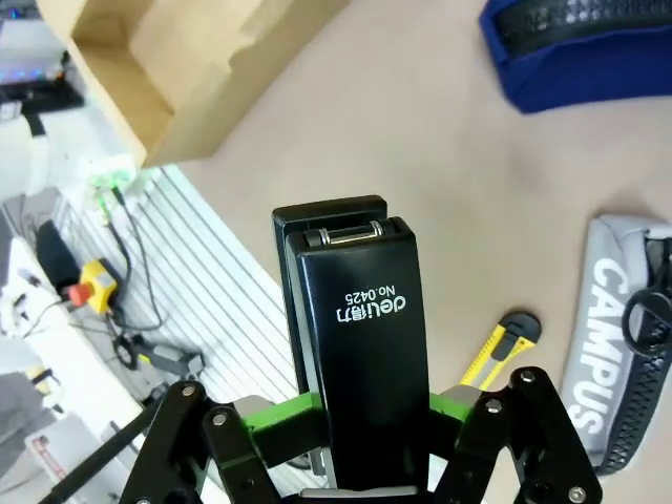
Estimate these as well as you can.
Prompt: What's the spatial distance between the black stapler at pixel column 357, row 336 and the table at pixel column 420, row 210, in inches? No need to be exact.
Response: 8in.

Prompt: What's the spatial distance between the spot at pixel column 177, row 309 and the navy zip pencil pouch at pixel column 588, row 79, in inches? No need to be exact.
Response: 26in.

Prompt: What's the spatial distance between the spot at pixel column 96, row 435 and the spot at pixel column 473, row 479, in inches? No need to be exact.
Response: 39in.

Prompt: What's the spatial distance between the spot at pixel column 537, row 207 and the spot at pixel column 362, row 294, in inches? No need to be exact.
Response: 8in.

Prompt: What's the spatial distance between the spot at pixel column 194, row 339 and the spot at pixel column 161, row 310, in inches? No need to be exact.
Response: 3in.

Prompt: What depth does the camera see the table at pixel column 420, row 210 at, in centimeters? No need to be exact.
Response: 29cm.

